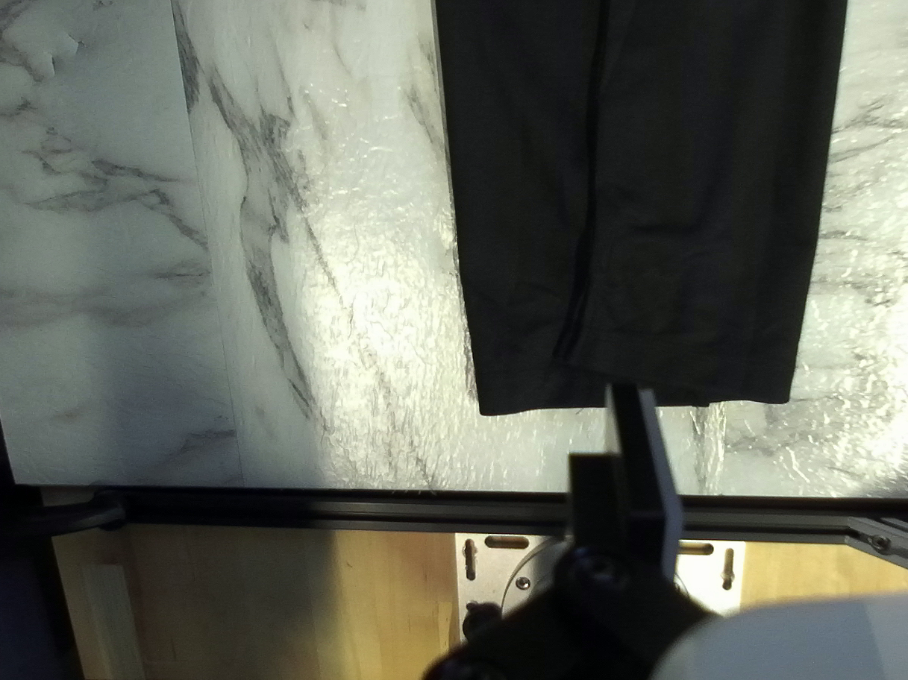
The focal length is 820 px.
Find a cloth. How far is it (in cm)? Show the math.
Position in the image: (642, 107)
Edge pixels: (454, 207), (819, 207)
Size in the image = 819 - 454 = 365 px
True size: about 19.9 cm
Distance from the camera = focal length * true size / size in the image = 820 * 19.9 / 365 = 44.7 cm
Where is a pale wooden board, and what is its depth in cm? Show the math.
Position in the image: (289, 608)
Edge pixels: (68, 601), (454, 613)
Size in the image = sqrt((454 - 68)^2 + (613 - 601)^2) = 386 px
True size: about 28.0 cm
Distance from the camera = focal length * true size / size in the image = 820 * 28.0 / 386 = 59.5 cm
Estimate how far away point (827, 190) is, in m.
0.445
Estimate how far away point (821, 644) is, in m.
0.078
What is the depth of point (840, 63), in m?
0.424
